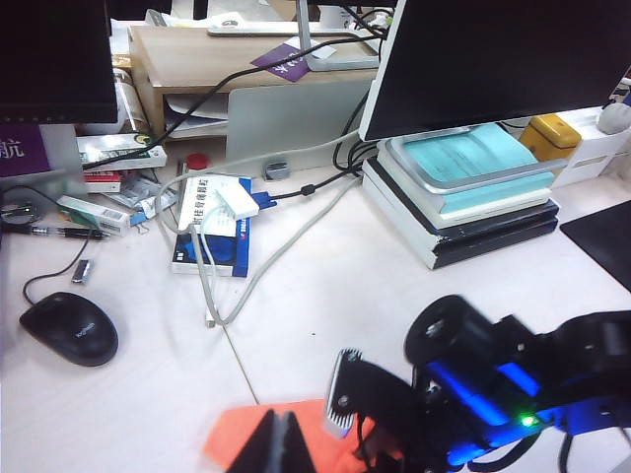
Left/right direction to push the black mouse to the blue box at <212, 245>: right.
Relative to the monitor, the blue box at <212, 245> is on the left in the image.
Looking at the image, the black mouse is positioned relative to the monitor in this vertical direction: down.
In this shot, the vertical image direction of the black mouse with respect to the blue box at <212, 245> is down.
